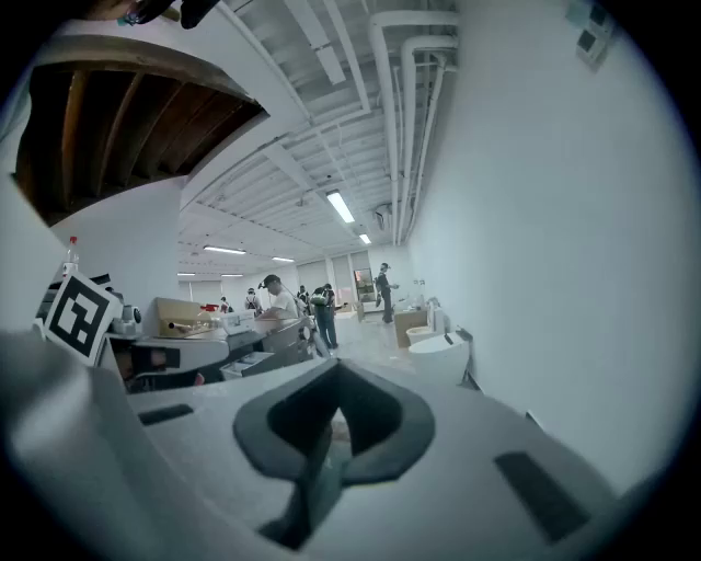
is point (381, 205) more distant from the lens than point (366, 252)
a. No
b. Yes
a
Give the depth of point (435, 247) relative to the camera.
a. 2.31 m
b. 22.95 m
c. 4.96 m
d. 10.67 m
a
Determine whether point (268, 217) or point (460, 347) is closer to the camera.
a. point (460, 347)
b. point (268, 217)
a
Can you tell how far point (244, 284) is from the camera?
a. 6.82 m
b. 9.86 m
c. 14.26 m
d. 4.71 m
d
